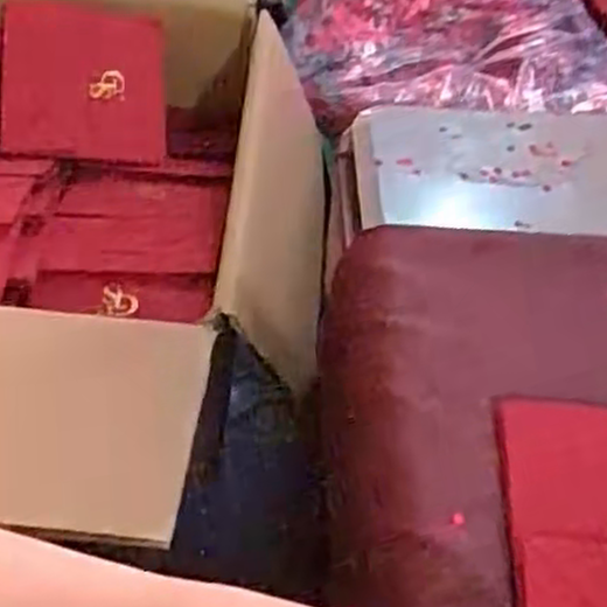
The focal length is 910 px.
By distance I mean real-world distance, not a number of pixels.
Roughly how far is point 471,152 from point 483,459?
207 mm

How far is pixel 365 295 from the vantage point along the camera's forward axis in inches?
18.61

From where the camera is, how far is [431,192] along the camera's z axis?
0.52 metres

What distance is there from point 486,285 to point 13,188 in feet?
1.28

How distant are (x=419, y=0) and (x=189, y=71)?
1.081ft

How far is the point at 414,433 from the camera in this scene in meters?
0.43

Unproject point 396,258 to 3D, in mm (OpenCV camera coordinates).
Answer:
(49, -24, 480)

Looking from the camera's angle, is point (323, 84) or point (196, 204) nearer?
point (196, 204)

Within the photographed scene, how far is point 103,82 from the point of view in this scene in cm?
79.1

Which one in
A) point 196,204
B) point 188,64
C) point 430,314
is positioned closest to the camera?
point 430,314

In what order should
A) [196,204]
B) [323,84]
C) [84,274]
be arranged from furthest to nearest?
[323,84] → [196,204] → [84,274]

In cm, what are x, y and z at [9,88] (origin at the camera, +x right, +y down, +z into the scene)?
(-25.2, -18.5, 77.1)

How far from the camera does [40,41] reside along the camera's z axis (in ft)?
2.61

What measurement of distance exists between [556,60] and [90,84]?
461 millimetres

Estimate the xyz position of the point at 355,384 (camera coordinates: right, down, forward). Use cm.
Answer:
(2.6, 4.0, 45.0)

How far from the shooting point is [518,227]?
510 millimetres

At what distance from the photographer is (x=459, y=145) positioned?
0.55 metres

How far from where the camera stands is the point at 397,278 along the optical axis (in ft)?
1.55

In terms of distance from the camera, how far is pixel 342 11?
0.99 m

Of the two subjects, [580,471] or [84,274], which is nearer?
[580,471]

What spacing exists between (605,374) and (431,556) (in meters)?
0.13

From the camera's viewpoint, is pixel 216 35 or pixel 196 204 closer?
pixel 196 204

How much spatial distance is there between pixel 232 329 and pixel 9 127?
0.31 meters
